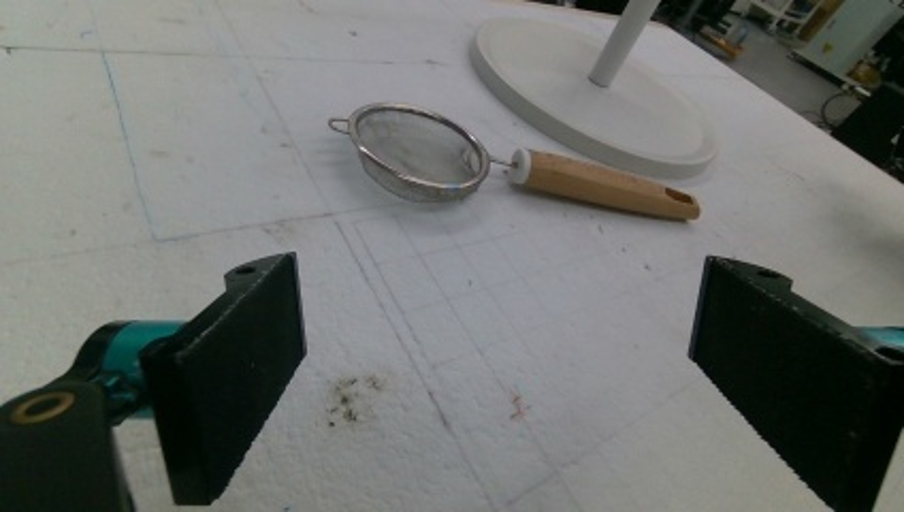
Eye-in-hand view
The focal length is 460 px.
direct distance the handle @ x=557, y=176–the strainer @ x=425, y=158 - 6.9 cm
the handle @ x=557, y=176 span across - 1.9 cm
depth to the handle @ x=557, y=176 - 24.1 cm
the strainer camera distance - 24.2 cm
